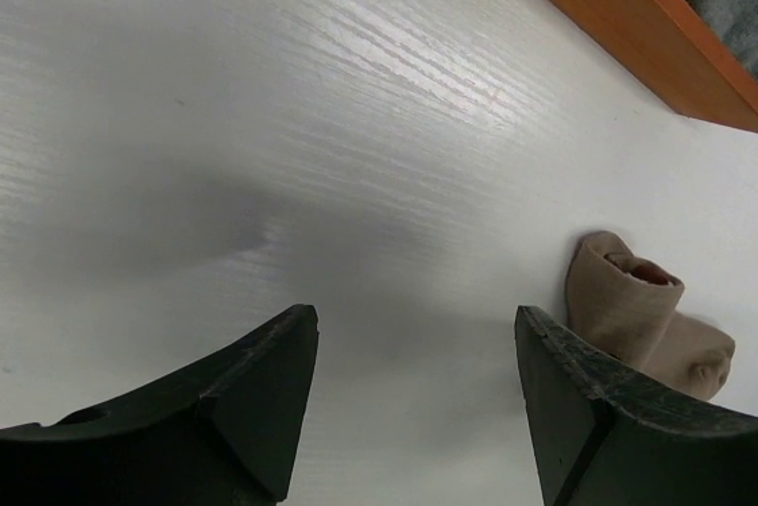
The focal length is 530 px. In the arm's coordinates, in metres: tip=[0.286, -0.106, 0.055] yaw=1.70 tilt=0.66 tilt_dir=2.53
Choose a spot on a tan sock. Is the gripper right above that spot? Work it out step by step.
Tan sock: at (622, 297)
Where the gripper would land: (355, 254)
Error right in the image ~ 0.111 m
Error up in the image ~ -0.035 m
Image right, in the arm's axes = (cos(yaw), sin(yaw)) = (cos(1.70), sin(1.70)) = (-0.129, 0.992)
Image up, in the arm's axes = (-sin(yaw), cos(yaw)) = (-0.992, -0.129)
Move = error right * image right + error up * image up = 0.111 * (-0.129, 0.992) + (-0.035) * (-0.992, -0.129) = (0.020, 0.115) m
Goal = tip + move = (0.286, -0.106) + (0.020, 0.115) = (0.306, 0.009) m
Distance to move = sqrt(0.020**2 + 0.115**2) = 0.117 m
Lined up (within 0.02 m)? 0.117 >= 0.02, so no
